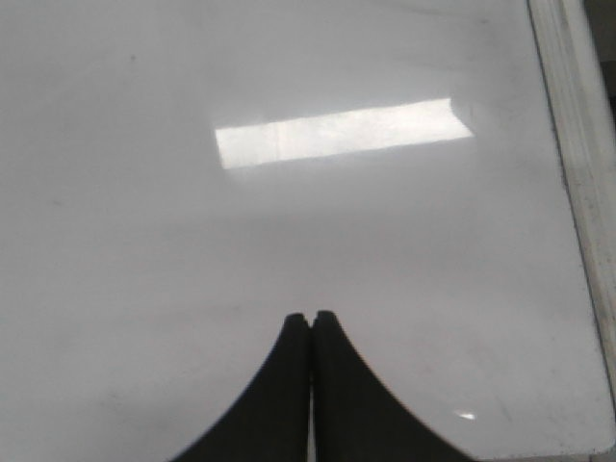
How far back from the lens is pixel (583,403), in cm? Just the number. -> 15.5
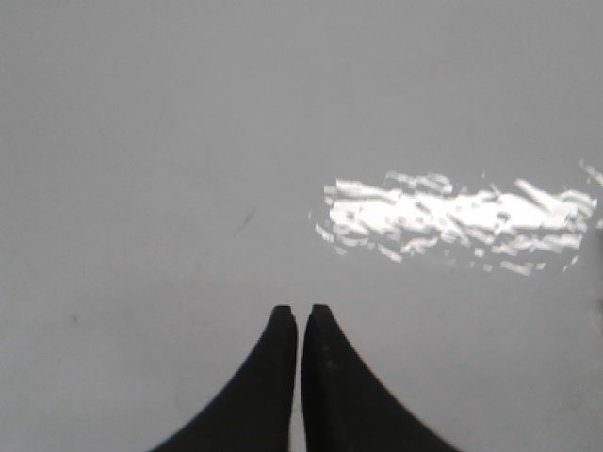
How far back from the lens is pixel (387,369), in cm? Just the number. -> 19.6
